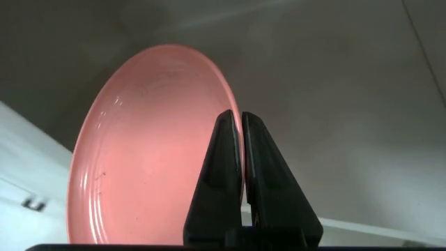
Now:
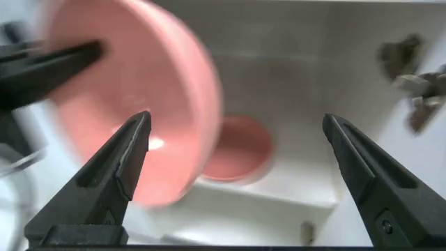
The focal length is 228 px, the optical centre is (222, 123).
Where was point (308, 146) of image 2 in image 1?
[392, 120]
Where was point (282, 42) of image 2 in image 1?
out of view
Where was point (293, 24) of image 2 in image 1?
out of view
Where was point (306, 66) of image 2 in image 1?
out of view
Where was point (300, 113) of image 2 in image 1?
[367, 63]
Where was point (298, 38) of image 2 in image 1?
out of view
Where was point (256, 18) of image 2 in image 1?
out of view
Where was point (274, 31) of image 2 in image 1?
out of view
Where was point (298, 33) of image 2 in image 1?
out of view
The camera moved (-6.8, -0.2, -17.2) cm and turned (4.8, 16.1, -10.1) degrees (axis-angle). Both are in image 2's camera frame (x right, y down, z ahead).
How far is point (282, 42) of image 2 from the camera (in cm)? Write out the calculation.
In image 1: out of view, so can't triangulate
Estimated depth ~ 69.9 cm
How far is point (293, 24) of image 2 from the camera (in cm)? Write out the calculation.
In image 1: out of view, so can't triangulate
Estimated depth ~ 64.8 cm
